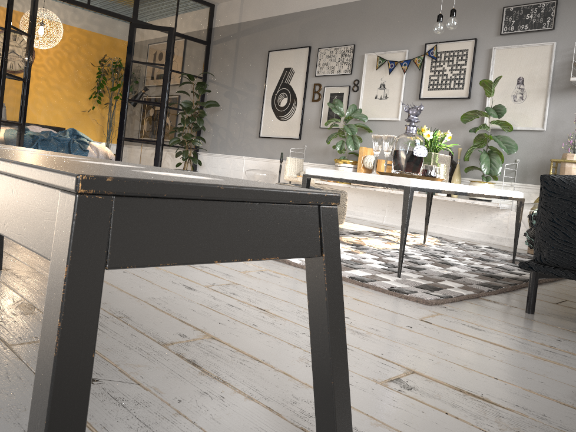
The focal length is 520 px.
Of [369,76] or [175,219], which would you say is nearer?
[175,219]

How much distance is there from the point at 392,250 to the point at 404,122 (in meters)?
2.58

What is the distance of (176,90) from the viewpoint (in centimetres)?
798

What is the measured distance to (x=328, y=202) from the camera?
74 centimetres

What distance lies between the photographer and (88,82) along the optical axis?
31.7 ft

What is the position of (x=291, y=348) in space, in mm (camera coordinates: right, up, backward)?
(11, -358, -1446)

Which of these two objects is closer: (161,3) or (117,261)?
(117,261)

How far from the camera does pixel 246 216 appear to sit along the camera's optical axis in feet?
2.11

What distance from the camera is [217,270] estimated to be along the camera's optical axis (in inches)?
92.4

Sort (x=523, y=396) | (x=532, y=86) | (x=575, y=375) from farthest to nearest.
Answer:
(x=532, y=86) → (x=575, y=375) → (x=523, y=396)

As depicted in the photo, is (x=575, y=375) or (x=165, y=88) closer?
(x=575, y=375)

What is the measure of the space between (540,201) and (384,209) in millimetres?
3756

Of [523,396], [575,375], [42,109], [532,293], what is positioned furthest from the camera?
[42,109]

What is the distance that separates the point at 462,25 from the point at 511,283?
3.45 meters

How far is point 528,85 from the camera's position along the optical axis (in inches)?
186

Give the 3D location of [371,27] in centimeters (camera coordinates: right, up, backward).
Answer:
(99, 224, -603)

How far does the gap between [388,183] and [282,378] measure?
1.57 metres

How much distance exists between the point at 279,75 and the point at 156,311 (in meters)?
5.89

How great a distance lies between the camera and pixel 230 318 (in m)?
1.65

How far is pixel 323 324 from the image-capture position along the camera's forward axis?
75cm

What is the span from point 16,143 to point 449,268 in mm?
5586

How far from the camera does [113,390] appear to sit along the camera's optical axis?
1082 mm

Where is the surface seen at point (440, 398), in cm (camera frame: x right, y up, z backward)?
(35, -42, -122)
